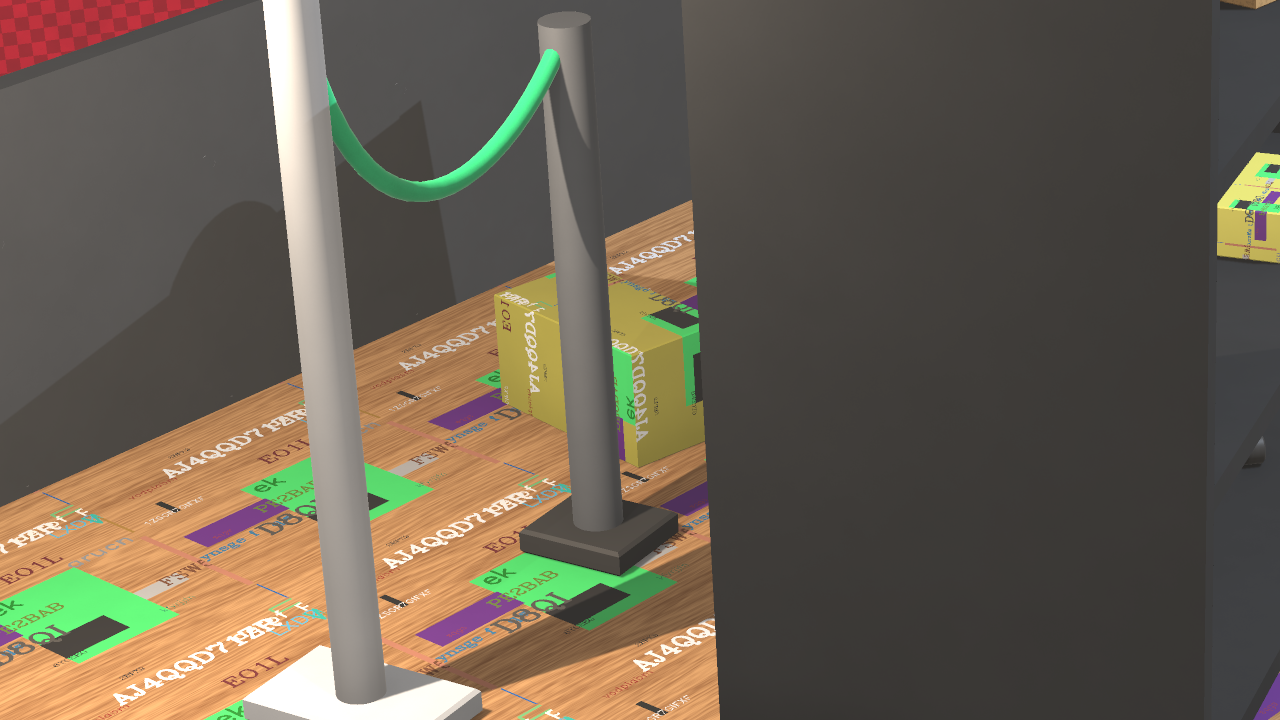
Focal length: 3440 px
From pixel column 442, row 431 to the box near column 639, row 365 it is fifteen centimetres.
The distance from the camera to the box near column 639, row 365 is two hundred centimetres.
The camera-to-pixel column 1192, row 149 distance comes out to one hundred fifty-one centimetres.
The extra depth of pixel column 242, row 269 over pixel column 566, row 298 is thirty-five centimetres.
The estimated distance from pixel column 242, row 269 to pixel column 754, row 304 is sixty-six centimetres.
